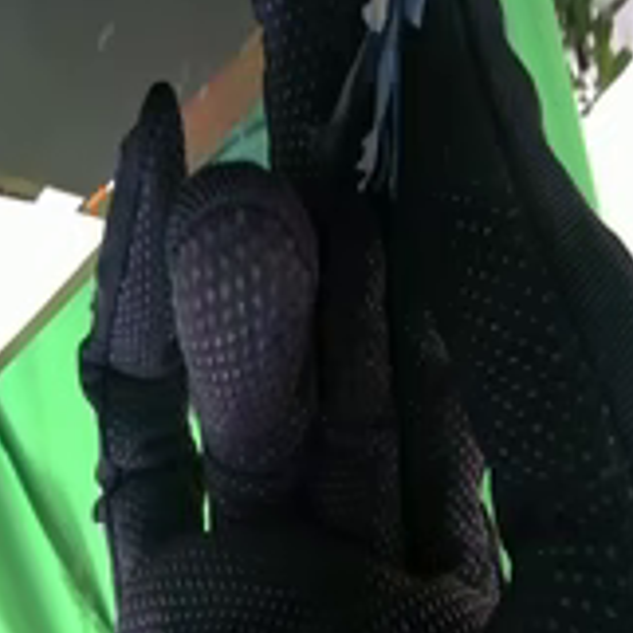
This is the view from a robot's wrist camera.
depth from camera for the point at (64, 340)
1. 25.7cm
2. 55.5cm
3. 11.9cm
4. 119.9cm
4.
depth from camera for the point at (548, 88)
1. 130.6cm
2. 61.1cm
1.
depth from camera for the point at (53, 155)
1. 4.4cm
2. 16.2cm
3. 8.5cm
2.
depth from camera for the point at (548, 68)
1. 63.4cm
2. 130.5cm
2.
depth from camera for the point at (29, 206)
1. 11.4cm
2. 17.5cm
2.
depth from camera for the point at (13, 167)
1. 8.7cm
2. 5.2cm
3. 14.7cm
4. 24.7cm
3.
